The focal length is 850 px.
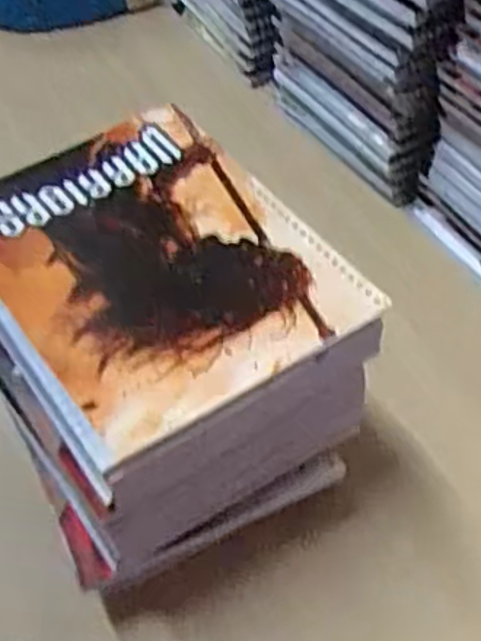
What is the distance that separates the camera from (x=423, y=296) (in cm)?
59.7

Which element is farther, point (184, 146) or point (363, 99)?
point (363, 99)

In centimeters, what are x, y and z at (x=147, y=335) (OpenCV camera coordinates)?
(-4.2, 0.7, 38.8)

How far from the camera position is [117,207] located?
1.488ft

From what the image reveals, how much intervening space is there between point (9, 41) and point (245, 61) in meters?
0.24

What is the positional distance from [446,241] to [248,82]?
26.5cm

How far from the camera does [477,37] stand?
53.2 centimetres

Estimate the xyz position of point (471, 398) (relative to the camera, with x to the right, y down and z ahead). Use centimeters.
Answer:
(15.3, 5.1, 55.1)

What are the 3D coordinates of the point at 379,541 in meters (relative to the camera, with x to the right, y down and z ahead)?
(0.078, 0.125, 0.467)

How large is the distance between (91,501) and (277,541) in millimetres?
145

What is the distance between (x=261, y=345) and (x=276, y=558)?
15.6 cm

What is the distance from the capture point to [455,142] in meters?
0.58

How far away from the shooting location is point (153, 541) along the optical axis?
1.322 ft

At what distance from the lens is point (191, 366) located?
374 mm

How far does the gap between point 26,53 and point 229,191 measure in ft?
1.56

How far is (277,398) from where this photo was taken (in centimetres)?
38.0

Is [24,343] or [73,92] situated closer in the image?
[24,343]

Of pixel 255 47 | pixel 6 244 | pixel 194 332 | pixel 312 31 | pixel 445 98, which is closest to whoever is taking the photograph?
pixel 194 332

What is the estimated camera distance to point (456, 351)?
571mm

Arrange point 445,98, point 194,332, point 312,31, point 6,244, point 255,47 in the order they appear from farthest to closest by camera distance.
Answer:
1. point 255,47
2. point 312,31
3. point 445,98
4. point 6,244
5. point 194,332

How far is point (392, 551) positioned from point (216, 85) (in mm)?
489

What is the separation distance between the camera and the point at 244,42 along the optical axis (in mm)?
757

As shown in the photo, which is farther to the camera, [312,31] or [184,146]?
[312,31]
